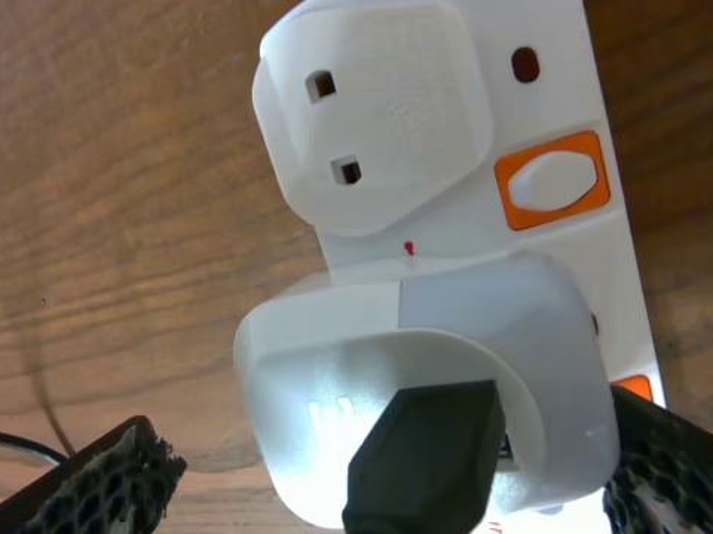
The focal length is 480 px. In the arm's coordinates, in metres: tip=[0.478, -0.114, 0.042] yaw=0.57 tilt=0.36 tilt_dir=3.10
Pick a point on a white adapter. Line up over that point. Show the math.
White adapter: at (430, 98)
Spot straight below the gripper: (356, 441)
Gap right in the picture ≈ 0.009 m
Gap up in the picture ≈ 0.066 m
Picture right, in the arm's axes = (cos(yaw), sin(yaw)) = (cos(0.57), sin(0.57)) = (0.842, 0.540)
Picture up, in the arm's axes = (-sin(yaw), cos(yaw)) = (-0.540, 0.842)
Move = gap right * picture right + gap up * picture up = 0.009 * (0.842, 0.540) + 0.066 * (-0.540, 0.842) = (-0.028, 0.060) m
New position = tip + move = (0.478, -0.114) + (-0.028, 0.060) = (0.450, -0.054) m
Distance to move = sqrt((-0.028)^2 + 0.060^2) = 0.066 m
Lined up before moving (within 0.02 m)? 0.066 >= 0.02, so no
